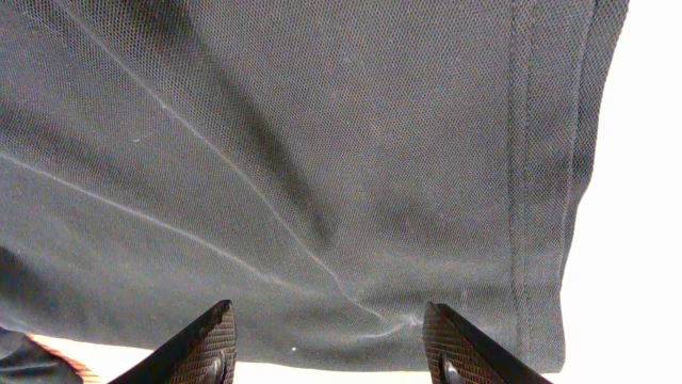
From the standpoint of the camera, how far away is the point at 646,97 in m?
0.106

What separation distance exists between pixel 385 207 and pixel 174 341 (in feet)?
0.301

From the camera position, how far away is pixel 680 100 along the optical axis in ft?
0.345

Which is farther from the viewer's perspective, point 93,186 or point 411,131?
point 93,186

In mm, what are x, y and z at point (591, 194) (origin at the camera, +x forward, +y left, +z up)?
(127, -94, -1)

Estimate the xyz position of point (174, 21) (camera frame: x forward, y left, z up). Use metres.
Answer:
(0.108, 0.052, 0.053)

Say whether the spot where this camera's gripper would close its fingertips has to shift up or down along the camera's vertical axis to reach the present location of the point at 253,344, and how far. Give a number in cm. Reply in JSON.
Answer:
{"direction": "down", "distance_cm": 5.8}

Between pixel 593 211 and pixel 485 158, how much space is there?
0.049 metres

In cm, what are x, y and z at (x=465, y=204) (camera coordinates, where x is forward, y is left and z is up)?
(13.5, -5.0, -0.5)

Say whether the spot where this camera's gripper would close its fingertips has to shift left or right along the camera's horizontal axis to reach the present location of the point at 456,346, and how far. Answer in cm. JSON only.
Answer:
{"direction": "right", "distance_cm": 2.5}

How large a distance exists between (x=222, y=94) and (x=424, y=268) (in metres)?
0.111

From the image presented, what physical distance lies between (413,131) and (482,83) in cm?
2.6

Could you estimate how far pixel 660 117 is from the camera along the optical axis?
109 millimetres

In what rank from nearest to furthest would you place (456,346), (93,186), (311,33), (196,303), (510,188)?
(456,346)
(311,33)
(510,188)
(93,186)
(196,303)

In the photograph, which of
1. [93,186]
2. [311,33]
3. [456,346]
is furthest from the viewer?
[93,186]

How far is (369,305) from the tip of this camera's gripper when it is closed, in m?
0.086

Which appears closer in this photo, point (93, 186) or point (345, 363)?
point (93, 186)

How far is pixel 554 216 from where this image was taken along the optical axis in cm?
13.4

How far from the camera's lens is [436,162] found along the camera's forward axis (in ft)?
0.414

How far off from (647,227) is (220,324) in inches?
6.17

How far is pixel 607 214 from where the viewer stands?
131 mm

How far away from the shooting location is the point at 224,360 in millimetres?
84

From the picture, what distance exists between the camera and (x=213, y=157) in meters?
0.135

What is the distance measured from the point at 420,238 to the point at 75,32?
0.146 m

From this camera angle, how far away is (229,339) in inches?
3.53

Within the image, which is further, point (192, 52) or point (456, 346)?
point (192, 52)

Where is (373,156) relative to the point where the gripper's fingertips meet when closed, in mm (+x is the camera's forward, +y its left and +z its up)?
(33, -13, 48)
